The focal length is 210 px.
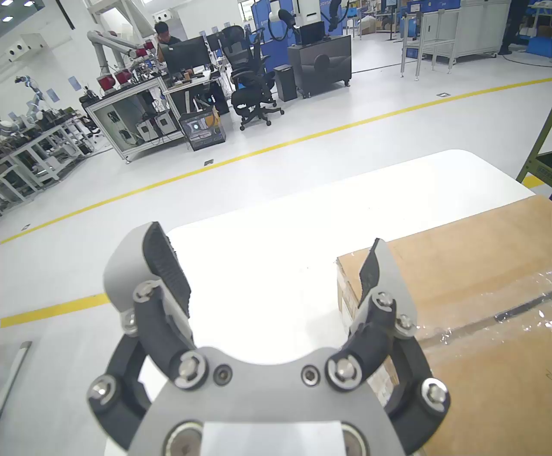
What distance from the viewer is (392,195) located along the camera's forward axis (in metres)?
0.54

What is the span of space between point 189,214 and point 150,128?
2.18 m

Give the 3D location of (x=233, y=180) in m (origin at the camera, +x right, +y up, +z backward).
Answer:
(-0.338, 0.479, -1.971)

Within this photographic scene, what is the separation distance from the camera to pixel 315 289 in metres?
0.41

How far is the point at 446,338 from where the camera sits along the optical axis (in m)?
0.18

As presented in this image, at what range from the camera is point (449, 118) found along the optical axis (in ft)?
6.23

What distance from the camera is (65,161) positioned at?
3.53 metres

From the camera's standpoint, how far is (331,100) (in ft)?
9.31

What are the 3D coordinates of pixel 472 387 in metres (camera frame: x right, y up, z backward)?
(0.166, -0.128, -0.149)

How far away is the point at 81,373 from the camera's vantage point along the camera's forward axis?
100.6cm

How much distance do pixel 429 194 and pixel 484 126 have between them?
2.13m

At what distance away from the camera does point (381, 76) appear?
3.18 meters

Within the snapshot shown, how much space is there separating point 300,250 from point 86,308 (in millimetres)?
1592

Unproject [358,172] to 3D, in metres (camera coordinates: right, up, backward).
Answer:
(0.719, 0.466, -1.636)

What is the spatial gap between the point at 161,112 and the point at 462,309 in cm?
370.4

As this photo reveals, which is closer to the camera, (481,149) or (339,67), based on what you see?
(481,149)

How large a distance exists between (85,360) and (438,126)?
3225 millimetres

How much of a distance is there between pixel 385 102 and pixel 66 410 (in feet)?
12.47

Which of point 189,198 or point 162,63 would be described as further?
point 162,63

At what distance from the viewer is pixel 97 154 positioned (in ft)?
12.20

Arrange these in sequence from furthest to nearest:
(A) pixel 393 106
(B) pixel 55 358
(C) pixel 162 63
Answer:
(C) pixel 162 63, (A) pixel 393 106, (B) pixel 55 358

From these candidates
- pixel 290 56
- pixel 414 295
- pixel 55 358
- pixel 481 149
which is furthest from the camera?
pixel 290 56

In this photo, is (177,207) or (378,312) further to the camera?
(177,207)
